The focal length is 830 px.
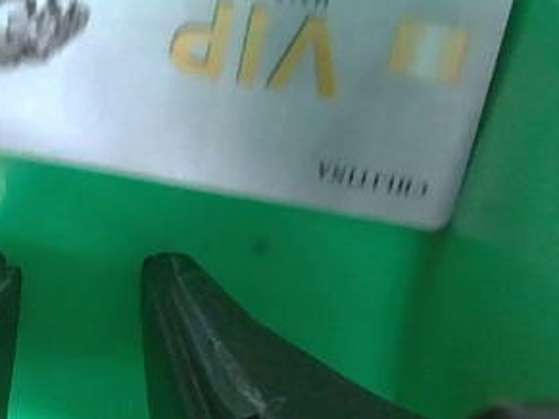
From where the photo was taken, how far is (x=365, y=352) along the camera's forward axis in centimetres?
16.0

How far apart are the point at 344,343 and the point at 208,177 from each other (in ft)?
0.140

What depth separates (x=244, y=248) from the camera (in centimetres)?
15.0

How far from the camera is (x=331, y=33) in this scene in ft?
0.437

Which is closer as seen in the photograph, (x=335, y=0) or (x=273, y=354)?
(x=273, y=354)

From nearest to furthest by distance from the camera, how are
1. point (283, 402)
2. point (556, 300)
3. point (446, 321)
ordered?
point (283, 402) → point (556, 300) → point (446, 321)

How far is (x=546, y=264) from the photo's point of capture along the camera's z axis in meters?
0.126

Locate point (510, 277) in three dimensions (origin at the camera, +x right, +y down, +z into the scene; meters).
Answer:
(0.033, 0.010, 0.132)

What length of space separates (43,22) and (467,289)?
8.0 centimetres

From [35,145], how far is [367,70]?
0.179 feet

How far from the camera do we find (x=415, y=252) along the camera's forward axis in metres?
0.155

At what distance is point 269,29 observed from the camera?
13.1 cm

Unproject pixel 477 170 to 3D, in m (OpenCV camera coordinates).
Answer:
(0.031, -0.007, 0.143)

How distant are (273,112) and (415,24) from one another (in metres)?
0.025

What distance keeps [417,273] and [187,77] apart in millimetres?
55

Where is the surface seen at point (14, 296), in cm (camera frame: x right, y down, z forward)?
(-4.4, 1.5, 13.3)

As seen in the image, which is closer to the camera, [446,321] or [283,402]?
[283,402]

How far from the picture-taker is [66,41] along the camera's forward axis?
127mm

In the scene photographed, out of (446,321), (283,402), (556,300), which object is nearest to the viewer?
(283,402)

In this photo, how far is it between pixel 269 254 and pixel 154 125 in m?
0.033

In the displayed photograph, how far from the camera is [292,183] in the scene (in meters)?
0.140

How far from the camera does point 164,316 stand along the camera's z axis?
0.118m
